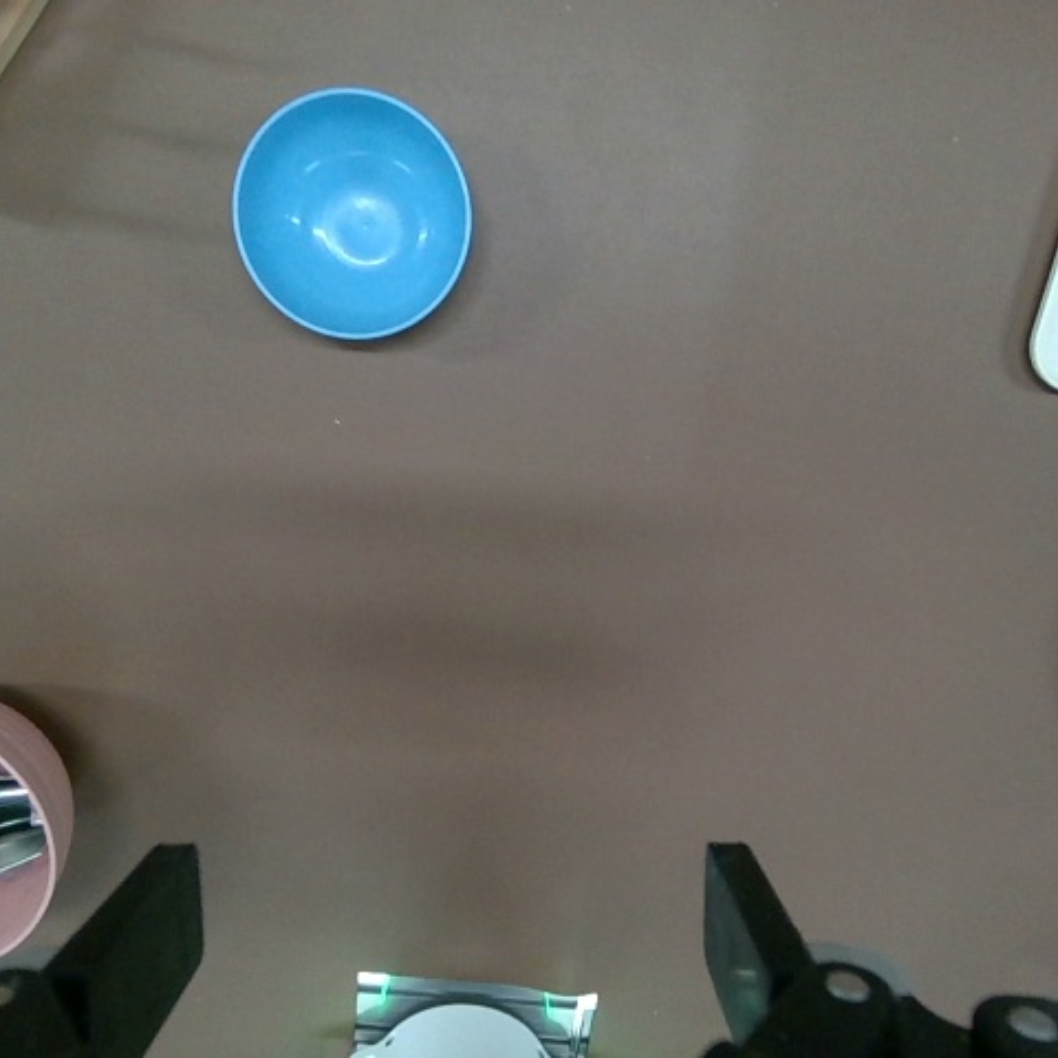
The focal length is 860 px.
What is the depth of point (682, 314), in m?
0.547
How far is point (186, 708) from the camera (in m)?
0.612
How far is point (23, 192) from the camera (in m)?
0.518
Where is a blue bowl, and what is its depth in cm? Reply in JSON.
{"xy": [353, 210], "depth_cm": 51.4}
